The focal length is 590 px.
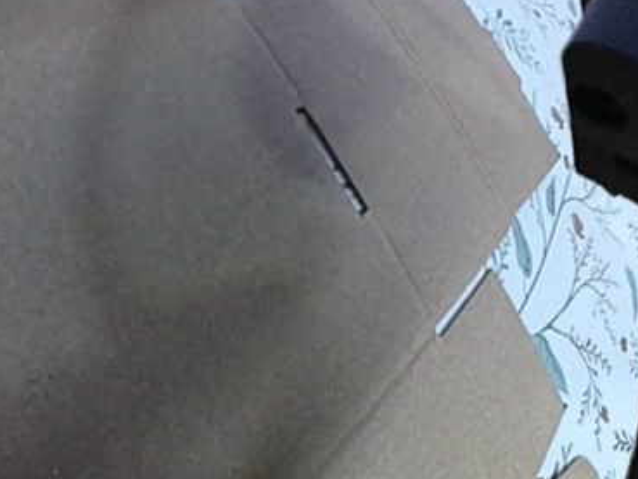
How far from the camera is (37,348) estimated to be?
0.274ft

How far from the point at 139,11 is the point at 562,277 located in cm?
17.2

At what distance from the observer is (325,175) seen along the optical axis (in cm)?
14.0

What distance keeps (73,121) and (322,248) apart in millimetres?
60

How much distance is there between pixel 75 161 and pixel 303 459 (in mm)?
71

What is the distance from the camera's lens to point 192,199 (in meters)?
0.113

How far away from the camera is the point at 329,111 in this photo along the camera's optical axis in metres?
0.149

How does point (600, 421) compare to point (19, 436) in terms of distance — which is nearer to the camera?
point (19, 436)

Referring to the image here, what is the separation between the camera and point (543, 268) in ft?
0.663

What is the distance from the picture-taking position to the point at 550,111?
259 mm

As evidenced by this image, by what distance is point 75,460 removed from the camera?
8.1cm

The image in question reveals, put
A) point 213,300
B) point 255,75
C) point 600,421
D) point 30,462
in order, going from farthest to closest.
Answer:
point 600,421, point 255,75, point 213,300, point 30,462

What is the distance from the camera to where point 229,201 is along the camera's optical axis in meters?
0.118

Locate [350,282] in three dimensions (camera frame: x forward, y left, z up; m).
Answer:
(0.134, -0.007, -0.010)

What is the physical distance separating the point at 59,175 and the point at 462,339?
0.111 metres

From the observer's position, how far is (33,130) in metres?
0.094

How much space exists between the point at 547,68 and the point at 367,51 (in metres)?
0.152

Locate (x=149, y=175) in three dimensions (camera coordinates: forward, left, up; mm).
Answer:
(108, 32, 12)

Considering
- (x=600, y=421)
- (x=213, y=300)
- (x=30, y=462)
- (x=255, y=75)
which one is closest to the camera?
(x=30, y=462)

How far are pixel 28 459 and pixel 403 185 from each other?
0.382ft

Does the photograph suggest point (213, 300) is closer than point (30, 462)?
No

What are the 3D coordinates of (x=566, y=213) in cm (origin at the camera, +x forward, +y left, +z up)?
(23.1, -10.3, 1.1)
